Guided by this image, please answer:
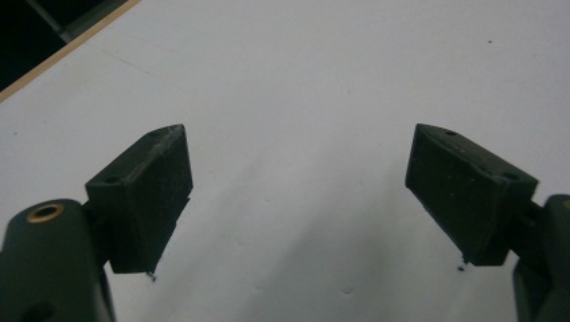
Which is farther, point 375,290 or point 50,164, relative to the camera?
point 50,164

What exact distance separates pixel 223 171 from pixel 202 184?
0.046 ft

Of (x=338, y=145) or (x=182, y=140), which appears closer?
(x=182, y=140)

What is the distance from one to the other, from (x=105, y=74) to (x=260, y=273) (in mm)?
252

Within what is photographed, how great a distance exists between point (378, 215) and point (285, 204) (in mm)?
43

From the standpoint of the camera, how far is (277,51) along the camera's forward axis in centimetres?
21.4

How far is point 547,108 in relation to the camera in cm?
13.0

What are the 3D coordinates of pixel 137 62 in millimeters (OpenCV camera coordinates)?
(-136, -92, 268)

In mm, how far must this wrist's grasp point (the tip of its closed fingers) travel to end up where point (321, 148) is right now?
48

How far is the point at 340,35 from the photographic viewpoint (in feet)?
0.668

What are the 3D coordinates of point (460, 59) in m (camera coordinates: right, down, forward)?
(0.097, -0.057, 0.161)

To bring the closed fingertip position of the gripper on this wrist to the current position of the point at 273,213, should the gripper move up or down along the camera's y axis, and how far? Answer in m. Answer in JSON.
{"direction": "down", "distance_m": 0.030}

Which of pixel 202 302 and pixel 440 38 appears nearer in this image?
pixel 202 302

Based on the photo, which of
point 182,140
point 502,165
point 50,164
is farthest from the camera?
point 50,164

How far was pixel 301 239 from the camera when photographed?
12.8 centimetres

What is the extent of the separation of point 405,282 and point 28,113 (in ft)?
1.121

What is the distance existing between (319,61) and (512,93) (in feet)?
0.356

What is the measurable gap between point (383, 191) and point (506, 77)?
8.9cm

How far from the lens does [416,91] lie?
6.17 inches

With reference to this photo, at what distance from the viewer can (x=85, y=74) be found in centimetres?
28.5

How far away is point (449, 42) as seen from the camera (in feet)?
0.559

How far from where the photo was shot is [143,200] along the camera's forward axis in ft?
0.240

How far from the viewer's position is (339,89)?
6.84 inches

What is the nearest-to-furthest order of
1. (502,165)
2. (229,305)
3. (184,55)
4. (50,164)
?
(502,165)
(229,305)
(50,164)
(184,55)

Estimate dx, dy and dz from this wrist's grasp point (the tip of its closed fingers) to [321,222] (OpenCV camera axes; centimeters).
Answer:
(1.2, 3.2, 2.2)

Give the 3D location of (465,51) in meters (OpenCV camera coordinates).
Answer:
(0.102, -0.062, 0.163)

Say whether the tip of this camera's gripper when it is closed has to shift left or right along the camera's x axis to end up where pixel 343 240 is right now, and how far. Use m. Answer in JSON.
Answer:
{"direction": "right", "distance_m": 0.020}
